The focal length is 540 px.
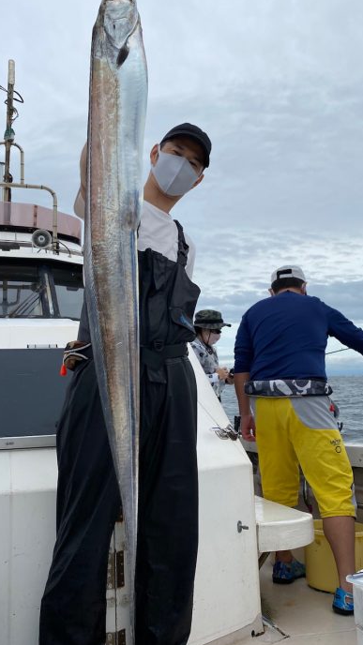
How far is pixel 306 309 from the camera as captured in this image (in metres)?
3.90

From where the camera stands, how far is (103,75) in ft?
5.41

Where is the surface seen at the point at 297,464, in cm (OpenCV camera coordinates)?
(85, 104, 400)

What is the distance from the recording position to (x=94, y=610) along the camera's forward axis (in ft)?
6.96

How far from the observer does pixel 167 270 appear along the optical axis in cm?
225

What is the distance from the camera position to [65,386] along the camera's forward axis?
2974mm

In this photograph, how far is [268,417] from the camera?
3.82 metres

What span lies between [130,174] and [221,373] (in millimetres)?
5232

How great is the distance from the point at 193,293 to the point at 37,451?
1.07 metres

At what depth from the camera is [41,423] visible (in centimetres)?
270

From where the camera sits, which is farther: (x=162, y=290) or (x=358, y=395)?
(x=358, y=395)

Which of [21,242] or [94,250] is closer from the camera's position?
[94,250]

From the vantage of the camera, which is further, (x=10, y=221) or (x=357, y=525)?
(x=10, y=221)

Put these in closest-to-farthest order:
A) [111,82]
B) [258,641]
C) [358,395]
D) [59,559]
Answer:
[111,82] → [59,559] → [258,641] → [358,395]

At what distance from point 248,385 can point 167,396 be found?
6.05 ft

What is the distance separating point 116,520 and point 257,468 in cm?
298

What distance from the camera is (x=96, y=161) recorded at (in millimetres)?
1691

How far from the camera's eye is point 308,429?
11.8 feet

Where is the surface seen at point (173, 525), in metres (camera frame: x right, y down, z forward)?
(-0.03, 0.83, 2.25)

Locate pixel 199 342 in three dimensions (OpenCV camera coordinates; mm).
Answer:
(224, 253, 6854)

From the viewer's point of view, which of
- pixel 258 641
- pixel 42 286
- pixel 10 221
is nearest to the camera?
pixel 258 641

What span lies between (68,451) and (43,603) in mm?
575

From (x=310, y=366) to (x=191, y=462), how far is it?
5.63 feet
